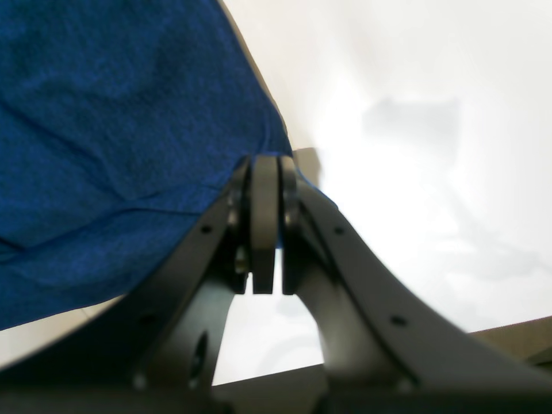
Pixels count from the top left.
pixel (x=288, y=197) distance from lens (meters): 0.095
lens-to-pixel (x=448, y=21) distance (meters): 0.131
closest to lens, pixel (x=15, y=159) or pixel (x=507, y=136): pixel (x=507, y=136)
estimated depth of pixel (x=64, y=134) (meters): 0.169
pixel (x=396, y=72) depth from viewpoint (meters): 0.142
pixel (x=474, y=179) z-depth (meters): 0.159
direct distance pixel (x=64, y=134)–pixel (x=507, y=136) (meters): 0.225
